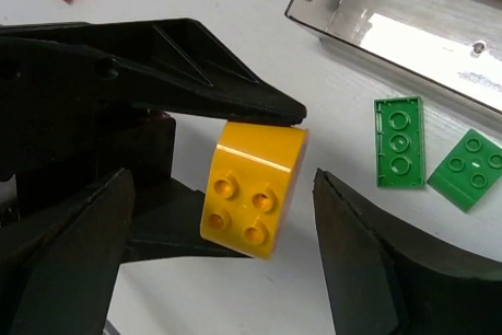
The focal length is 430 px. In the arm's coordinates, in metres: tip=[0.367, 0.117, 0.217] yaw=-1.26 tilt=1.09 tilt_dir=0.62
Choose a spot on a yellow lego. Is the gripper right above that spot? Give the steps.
Yellow lego: pixel (256, 164)
Spot straight below the gripper: (249, 181)
Offset right in the image ~ 0.003 m
Offset up in the image ~ 0.006 m
Image right, in the arm's axes = (cos(yaw), sin(yaw)) = (cos(-1.26), sin(-1.26)) = (0.306, -0.952)
Image up, in the arm's axes = (-sin(yaw), cos(yaw)) = (0.952, 0.306)
Move = offset right * image right + offset up * image up = 0.003 * (0.306, -0.952) + 0.006 * (0.952, 0.306) = (0.007, -0.001) m
Target = tip + move = (0.367, 0.117) + (0.007, -0.001) = (0.374, 0.116) m
Length of the move = sqrt(0.007**2 + (-0.001)**2) = 0.007 m
Lined up (within 0.02 m)? 0.007 < 0.02, so yes
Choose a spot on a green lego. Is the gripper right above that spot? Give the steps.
Green lego: pixel (477, 162)
Spot straight below the gripper: (249, 181)
Offset right in the image ~ 0.075 m
Offset up in the image ~ 0.014 m
Image right, in the arm's axes = (cos(yaw), sin(yaw)) = (cos(-1.26), sin(-1.26)) = (0.306, -0.952)
Image up, in the arm's axes = (-sin(yaw), cos(yaw)) = (0.952, 0.306)
Move = offset right * image right + offset up * image up = 0.075 * (0.306, -0.952) + 0.014 * (0.952, 0.306) = (0.036, -0.067) m
Target = tip + move = (0.367, 0.117) + (0.036, -0.067) = (0.403, 0.050) m
Length of the move = sqrt(0.036**2 + (-0.067)**2) = 0.076 m
Lined up (within 0.02 m)? 0.076 >= 0.02, so no
